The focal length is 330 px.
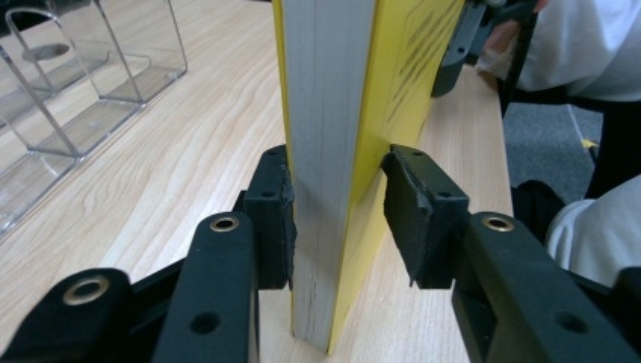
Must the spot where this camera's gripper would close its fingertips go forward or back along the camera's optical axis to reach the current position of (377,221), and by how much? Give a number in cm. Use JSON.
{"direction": "forward", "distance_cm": 5.1}

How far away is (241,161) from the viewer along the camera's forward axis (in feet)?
0.844

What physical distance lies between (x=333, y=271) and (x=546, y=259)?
61mm

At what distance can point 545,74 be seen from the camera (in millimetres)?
328

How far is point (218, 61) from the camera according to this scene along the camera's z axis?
1.233ft

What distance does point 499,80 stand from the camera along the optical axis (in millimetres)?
345

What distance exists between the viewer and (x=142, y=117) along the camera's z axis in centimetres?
29.7

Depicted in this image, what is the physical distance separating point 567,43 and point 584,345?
1.164 feet

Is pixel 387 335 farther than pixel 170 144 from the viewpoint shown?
No

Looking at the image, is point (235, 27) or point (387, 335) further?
point (235, 27)

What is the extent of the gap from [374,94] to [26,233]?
9.66 inches

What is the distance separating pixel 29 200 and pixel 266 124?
0.582ft

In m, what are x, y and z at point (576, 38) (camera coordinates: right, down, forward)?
(0.235, -0.131, 0.298)

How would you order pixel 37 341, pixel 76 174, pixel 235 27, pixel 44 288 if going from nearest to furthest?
pixel 37 341, pixel 44 288, pixel 76 174, pixel 235 27

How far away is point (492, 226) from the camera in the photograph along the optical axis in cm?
7.4

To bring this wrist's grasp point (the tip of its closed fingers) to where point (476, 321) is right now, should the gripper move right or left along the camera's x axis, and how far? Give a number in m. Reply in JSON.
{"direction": "right", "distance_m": 0.023}

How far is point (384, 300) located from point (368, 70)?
0.144m

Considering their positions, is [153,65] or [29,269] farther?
[153,65]

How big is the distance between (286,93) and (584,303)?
0.070 m

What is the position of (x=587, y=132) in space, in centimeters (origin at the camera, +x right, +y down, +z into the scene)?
(110.2, -20.5, 134.5)

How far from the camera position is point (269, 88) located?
1.097 feet

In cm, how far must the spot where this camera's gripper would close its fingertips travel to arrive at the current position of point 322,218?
2.1

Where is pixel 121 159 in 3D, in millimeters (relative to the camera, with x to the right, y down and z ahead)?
(-157, -18, 257)

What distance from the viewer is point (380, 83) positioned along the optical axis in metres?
0.076

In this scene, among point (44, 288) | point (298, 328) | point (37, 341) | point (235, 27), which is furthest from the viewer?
point (235, 27)

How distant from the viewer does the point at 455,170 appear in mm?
251

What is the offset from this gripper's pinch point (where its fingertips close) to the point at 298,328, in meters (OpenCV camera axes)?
(-0.021, 0.070, 0.049)
